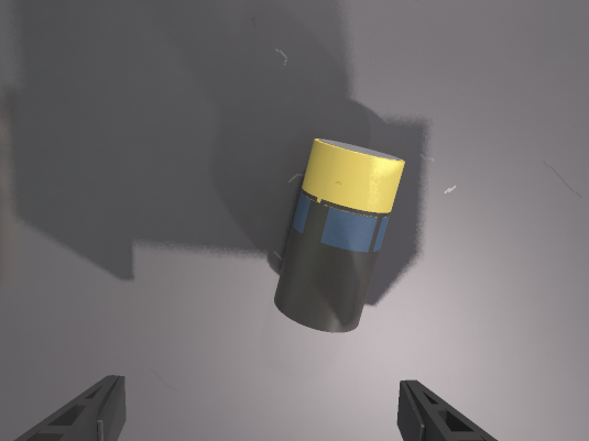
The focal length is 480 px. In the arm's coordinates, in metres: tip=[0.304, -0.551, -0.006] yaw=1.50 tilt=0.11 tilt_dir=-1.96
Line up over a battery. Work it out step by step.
Battery: at (337, 235)
Where the gripper would land: (275, 329)
Error right in the image ≈ 0.018 m
Error up in the image ≈ 0.039 m
Image right, in the arm's axes = (cos(yaw), sin(yaw)) = (cos(1.50), sin(1.50)) = (0.071, 0.997)
Image up, in the arm's axes = (-sin(yaw), cos(yaw)) = (-0.997, 0.071)
Move = error right · image right + error up · image up = 0.018 · (0.071, 0.997) + 0.039 · (-0.997, 0.071) = (-0.038, 0.021) m
Goal = tip + move = (0.304, -0.551) + (-0.038, 0.021) = (0.266, -0.530) m
Distance to move = √((-0.038)² + 0.021²) = 0.043 m
Already lined up (within 0.02 m)? 0.043 ≥ 0.02, so no
